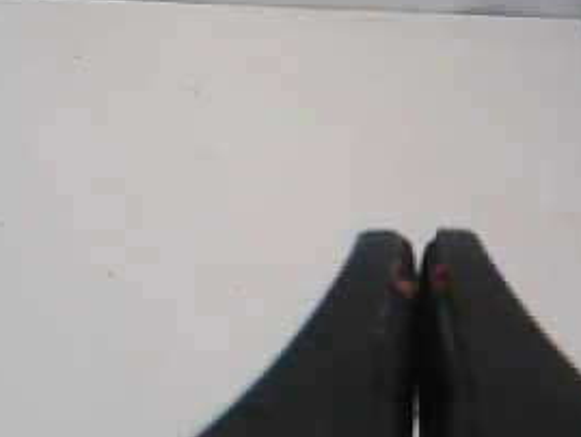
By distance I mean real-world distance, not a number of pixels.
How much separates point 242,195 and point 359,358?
1.443 ft

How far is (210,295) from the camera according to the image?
1.514 ft

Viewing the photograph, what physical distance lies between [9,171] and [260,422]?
47.6cm

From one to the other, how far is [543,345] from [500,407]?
1.3 centimetres

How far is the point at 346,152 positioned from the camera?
0.566 metres

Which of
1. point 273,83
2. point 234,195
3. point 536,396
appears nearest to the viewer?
point 536,396

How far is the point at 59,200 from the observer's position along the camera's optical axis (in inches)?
20.29

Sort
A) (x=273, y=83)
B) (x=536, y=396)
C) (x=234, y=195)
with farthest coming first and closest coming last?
(x=273, y=83) → (x=234, y=195) → (x=536, y=396)

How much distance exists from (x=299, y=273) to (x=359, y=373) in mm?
391

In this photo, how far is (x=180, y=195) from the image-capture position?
0.524 metres

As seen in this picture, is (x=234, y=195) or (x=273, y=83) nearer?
(x=234, y=195)

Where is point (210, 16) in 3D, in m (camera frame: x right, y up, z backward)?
(-0.054, 0.134, -0.707)

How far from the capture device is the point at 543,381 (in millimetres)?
84

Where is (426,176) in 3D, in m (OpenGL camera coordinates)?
(0.070, 0.021, -0.552)

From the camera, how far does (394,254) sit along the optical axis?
11.0 centimetres

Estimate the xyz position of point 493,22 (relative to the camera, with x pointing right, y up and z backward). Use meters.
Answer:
(0.143, 0.137, -0.732)

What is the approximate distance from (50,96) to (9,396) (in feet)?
0.767

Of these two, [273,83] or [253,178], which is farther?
[273,83]

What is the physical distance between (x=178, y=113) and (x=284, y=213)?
11.0 cm

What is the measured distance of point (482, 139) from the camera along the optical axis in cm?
58.8

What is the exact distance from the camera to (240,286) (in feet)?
1.536

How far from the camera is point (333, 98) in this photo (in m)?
0.620
